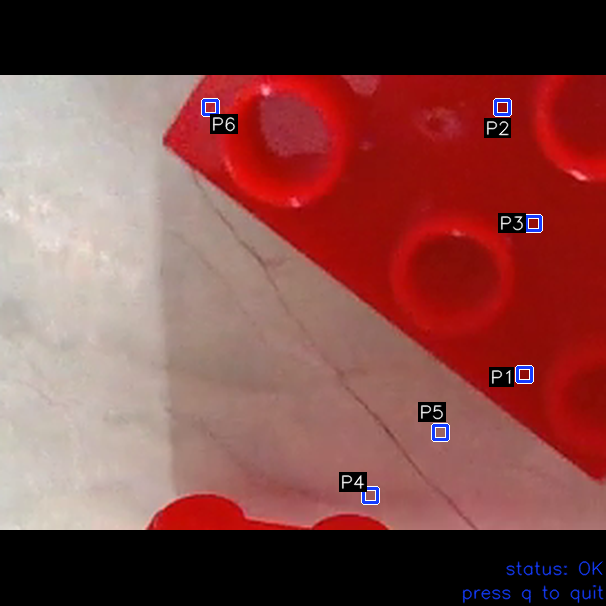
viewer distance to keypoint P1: 70 millimetres
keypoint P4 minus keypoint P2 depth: 40 millimetres
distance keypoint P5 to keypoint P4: 12 millimetres
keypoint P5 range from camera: 97 millimetres
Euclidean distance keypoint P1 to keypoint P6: 32 millimetres
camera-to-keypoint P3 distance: 65 millimetres
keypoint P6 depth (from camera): 69 millimetres
